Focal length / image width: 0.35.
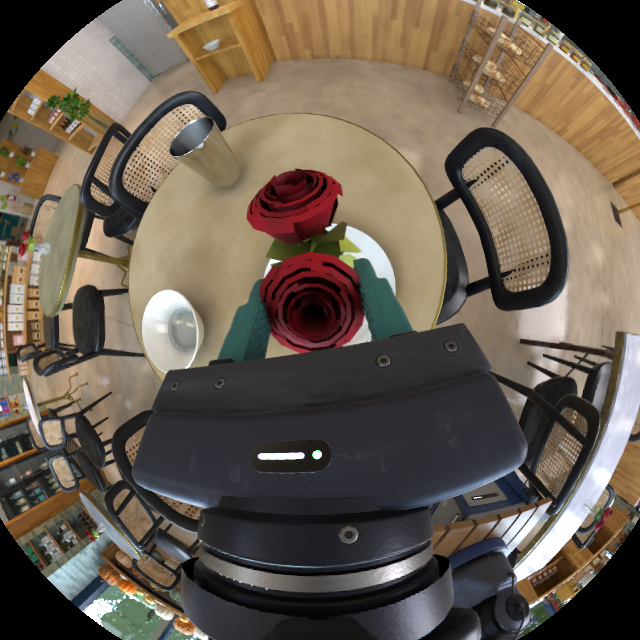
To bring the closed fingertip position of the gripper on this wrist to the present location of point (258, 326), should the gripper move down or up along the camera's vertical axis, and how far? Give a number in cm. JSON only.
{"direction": "down", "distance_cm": 3.0}

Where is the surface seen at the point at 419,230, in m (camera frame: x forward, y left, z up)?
(0.328, -0.163, 0.147)

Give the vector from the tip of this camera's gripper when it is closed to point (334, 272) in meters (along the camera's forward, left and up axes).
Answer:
(-0.035, -0.012, -0.002)

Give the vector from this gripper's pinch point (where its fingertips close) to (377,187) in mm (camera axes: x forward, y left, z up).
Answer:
(183, -103, 200)

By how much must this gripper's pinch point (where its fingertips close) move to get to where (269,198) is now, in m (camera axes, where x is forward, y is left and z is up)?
(-0.018, 0.029, 0.054)

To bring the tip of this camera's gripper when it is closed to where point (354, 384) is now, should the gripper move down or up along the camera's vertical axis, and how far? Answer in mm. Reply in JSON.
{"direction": "down", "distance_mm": 43}

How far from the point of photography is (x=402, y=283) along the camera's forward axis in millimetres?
334

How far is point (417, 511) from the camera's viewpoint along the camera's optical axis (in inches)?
1.27

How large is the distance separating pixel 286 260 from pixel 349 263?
0.075 meters

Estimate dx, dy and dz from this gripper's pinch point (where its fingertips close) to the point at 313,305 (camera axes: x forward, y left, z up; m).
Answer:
(0.002, 0.000, -0.017)

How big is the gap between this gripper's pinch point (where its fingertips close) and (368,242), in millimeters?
208

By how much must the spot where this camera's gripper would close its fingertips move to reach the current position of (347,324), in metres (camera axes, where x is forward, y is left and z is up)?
(-0.026, -0.020, -0.029)

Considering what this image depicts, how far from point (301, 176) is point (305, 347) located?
10.9 centimetres

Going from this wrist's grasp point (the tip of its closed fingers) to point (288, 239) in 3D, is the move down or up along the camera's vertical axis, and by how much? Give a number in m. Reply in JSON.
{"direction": "up", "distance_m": 0.024}

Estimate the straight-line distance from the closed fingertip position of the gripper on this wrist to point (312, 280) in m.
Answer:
0.023

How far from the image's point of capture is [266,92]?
1.105 metres

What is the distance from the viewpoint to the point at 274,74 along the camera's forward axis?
1.093m

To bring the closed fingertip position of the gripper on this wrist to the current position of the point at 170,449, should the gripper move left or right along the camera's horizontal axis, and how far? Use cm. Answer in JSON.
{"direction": "left", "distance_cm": 3.8}

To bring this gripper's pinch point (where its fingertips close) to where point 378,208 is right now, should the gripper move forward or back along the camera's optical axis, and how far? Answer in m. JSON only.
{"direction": "forward", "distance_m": 0.184}
